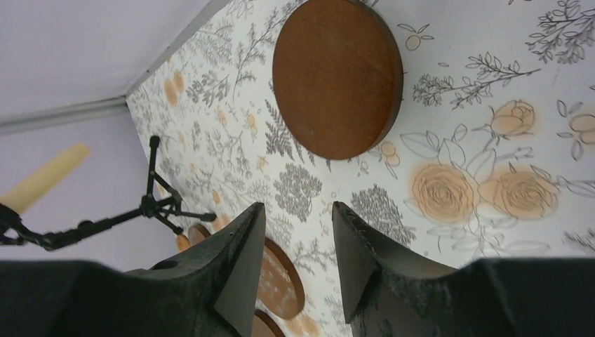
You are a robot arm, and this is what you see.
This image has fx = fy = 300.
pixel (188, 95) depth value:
15.4 in
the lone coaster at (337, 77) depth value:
7.8 in
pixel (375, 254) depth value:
3.2 in
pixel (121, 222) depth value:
18.3 in
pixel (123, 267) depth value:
26.3 in
